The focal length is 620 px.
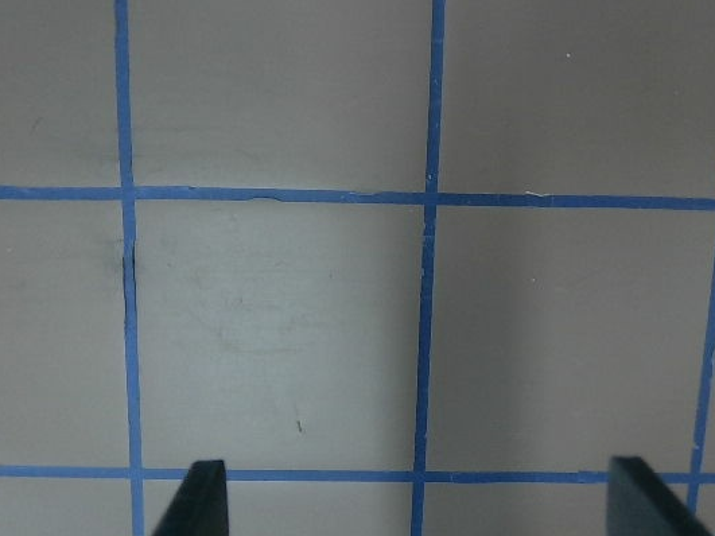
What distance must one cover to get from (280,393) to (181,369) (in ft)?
0.277

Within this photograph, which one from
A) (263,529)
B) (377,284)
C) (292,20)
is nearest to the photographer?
(292,20)

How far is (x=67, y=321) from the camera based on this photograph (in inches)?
20.15

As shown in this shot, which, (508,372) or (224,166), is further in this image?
(508,372)

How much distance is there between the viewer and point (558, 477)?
541mm

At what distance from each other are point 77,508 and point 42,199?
0.866 ft

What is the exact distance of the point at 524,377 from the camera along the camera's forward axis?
0.524 m

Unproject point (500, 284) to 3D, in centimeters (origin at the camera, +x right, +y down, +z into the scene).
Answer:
(11.7, 1.4, 50.9)

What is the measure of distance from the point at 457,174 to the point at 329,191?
0.337 feet

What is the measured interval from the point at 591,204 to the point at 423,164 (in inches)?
5.50

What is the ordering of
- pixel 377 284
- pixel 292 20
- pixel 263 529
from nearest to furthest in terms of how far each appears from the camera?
pixel 292 20 < pixel 377 284 < pixel 263 529

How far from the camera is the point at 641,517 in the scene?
0.419 feet

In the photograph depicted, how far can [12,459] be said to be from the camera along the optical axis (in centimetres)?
53.4

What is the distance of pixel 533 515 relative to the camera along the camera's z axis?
1.796 ft

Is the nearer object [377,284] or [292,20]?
[292,20]

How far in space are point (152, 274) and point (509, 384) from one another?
1.010ft

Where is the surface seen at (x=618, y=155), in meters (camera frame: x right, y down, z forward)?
(0.208, -0.090, 0.490)

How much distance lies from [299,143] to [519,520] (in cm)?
37.3

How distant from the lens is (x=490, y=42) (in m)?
0.473

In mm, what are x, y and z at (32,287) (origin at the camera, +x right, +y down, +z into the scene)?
(-261, 16, 506)

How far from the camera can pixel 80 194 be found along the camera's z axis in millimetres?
493

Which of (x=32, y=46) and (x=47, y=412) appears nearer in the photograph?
(x=32, y=46)

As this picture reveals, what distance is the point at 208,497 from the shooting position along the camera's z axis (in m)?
0.131
